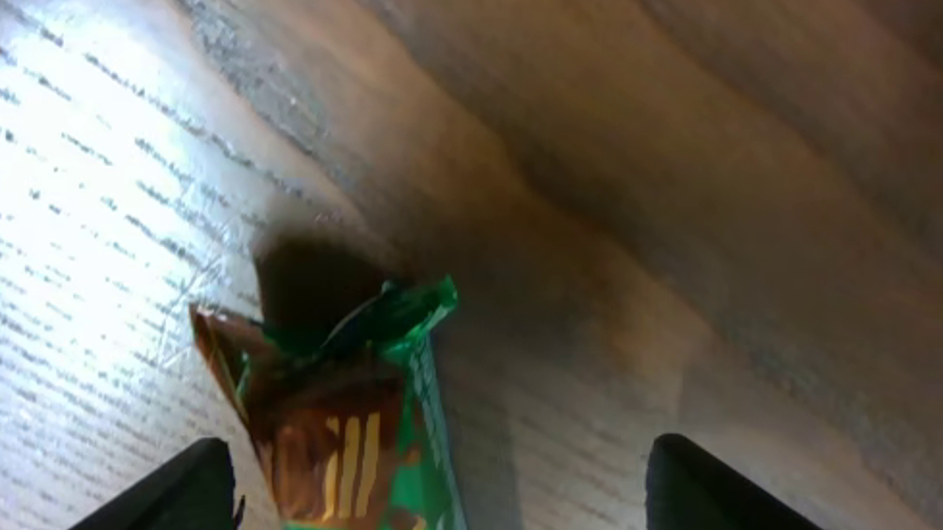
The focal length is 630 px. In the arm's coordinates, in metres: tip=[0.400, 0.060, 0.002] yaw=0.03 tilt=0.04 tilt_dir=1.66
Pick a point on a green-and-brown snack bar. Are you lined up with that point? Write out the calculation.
Green-and-brown snack bar: pixel (351, 451)
Where the gripper would land: (430, 485)
Gap right in the image ≈ -0.011 m
Gap up in the image ≈ 0.012 m
Image right, in the arm's axes = (cos(yaw), sin(yaw)) = (cos(0.03), sin(0.03)) = (1.000, 0.030)
Image up, in the arm's axes = (-sin(yaw), cos(yaw)) = (-0.030, 1.000)
Move = gap right × image right + gap up × image up = -0.011 × (1.000, 0.030) + 0.012 × (-0.030, 1.000) = (-0.011, 0.012) m
Goal = tip + move = (0.400, 0.060) + (-0.011, 0.012) = (0.389, 0.072) m
Length of the move = √((-0.011)² + 0.012²) = 0.016 m
Lined up (within 0.02 m)? 0.016 < 0.02, so yes
